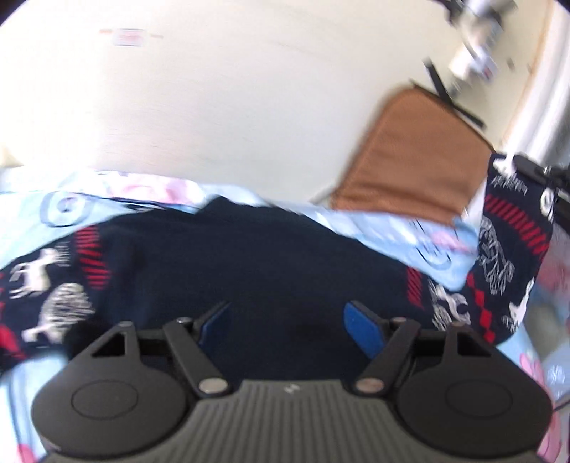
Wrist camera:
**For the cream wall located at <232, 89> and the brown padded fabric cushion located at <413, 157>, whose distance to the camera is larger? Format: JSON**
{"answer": "brown padded fabric cushion"}

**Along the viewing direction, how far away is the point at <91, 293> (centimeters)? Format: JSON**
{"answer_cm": 16.4}

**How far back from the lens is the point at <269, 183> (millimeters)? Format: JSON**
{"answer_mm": 410}

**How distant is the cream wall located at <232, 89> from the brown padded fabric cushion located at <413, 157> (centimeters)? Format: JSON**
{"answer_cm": 30.9}

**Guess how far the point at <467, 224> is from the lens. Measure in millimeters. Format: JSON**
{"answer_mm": 501}

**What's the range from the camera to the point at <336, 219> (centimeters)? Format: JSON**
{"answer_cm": 37.9}

